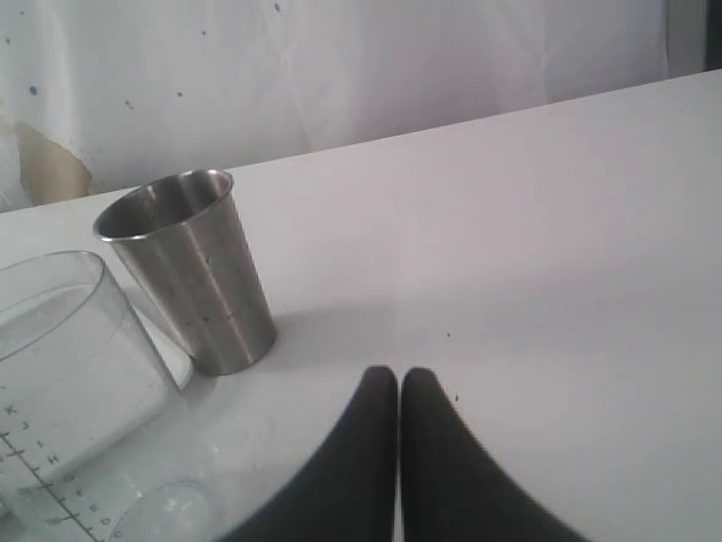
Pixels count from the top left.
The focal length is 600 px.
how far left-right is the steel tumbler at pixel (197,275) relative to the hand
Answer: 128 millimetres to the left
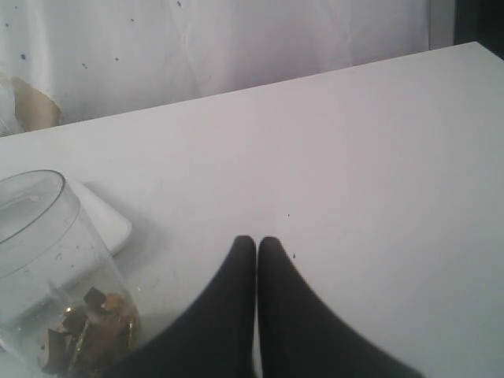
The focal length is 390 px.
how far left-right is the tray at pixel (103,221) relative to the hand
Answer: 188 millimetres to the left
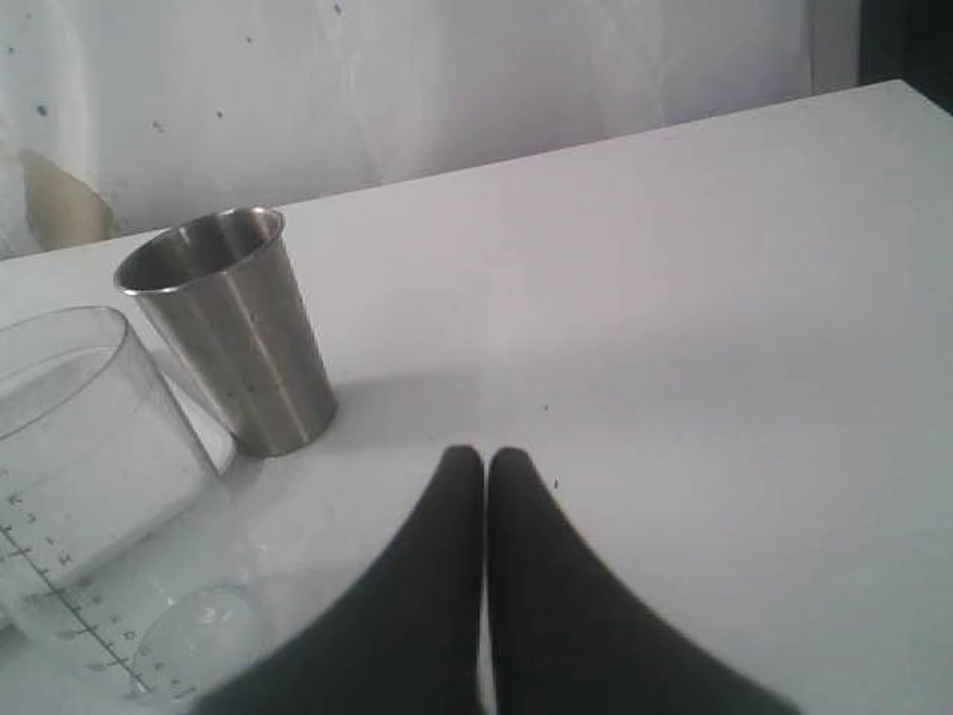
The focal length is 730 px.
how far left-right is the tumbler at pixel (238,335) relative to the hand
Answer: 128 millimetres to the left
